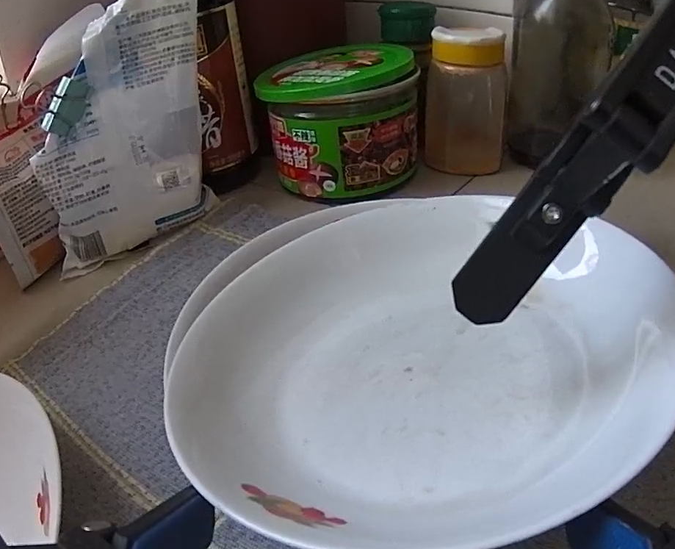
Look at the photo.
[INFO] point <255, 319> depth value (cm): 20.4
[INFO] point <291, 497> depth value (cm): 14.4
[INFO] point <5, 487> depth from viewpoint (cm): 18.5
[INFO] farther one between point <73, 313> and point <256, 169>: point <256, 169>
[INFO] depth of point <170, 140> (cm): 31.3
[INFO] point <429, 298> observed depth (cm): 21.9
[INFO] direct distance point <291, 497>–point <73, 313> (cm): 20.9
